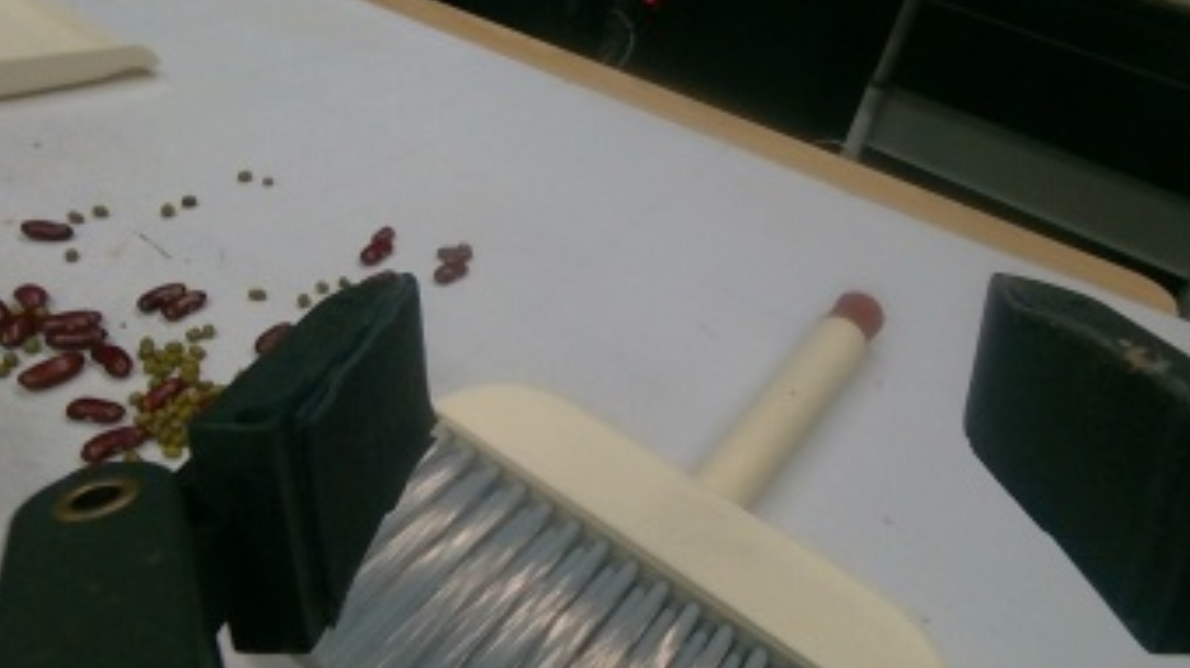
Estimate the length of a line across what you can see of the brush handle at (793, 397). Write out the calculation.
Physical size ≈ 2.0 cm
Edge pixels: (773, 381), (816, 416)
Size in pixels = √((816 − 773)² + (416 − 381)²) = 55 px
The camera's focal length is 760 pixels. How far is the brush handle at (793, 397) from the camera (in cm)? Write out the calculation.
Distance = focal length × physical size / size in pixels = 760 × 2.0 / 55 = 27.6 cm
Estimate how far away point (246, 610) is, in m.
0.068
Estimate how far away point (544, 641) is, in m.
0.188
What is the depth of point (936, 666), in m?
0.194
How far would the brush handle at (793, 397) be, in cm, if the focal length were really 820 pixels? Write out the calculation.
Distance = focal length × physical size / size in pixels = 820 × 2.0 / 55 = 29.8 cm
